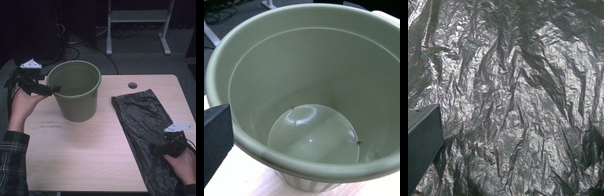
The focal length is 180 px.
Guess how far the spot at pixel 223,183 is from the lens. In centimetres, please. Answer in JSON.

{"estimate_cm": 28.4}

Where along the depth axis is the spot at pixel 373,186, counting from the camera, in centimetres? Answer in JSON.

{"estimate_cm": 28.1}

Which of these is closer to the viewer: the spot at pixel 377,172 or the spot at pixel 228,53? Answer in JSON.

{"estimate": "spot at pixel 377,172"}

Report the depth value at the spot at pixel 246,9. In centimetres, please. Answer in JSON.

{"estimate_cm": 195.2}

